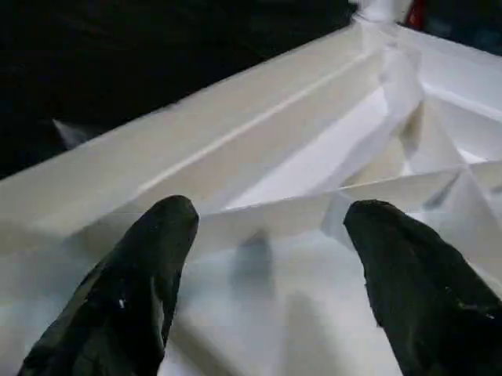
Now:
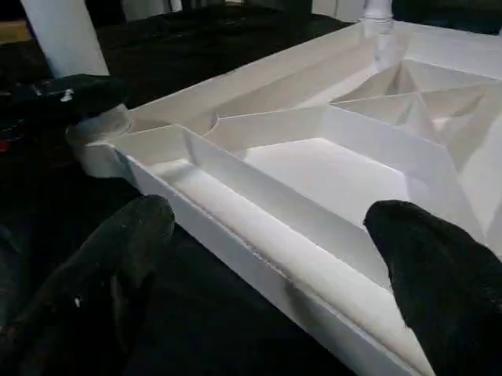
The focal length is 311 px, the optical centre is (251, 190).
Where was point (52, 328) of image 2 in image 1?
on the gripper
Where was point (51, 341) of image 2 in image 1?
on the gripper
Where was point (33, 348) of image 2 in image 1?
on the gripper
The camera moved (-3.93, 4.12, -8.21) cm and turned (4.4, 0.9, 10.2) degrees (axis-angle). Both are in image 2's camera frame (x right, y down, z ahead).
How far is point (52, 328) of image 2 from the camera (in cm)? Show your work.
Match in image 1: it moves with the camera, so can't triangulate
Depth by eye ~ 5.3 cm
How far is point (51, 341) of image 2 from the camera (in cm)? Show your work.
Match in image 1: it moves with the camera, so can't triangulate
Depth by eye ~ 5.2 cm
